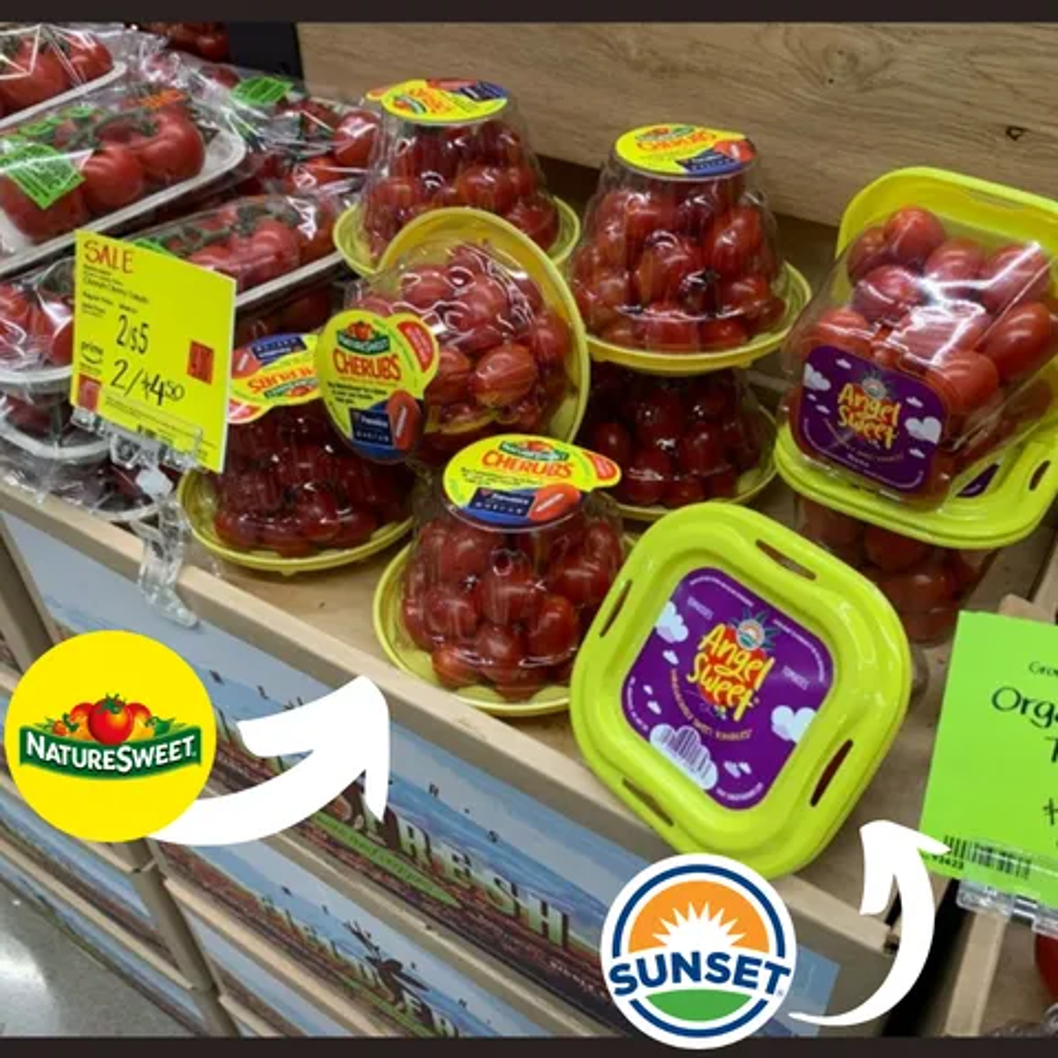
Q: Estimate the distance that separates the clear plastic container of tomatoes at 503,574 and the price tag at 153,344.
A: About 18.9 centimetres
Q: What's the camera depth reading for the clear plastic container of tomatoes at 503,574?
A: About 73.0 centimetres
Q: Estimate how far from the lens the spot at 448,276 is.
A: About 77.0 centimetres
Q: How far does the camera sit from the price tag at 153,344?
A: About 75.2 centimetres
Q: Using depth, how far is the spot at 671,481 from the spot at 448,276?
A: About 14.6 centimetres
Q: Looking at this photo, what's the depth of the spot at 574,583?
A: About 73.4 centimetres
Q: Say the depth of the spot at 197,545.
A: About 83.2 centimetres
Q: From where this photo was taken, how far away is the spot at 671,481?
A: About 80.9 centimetres
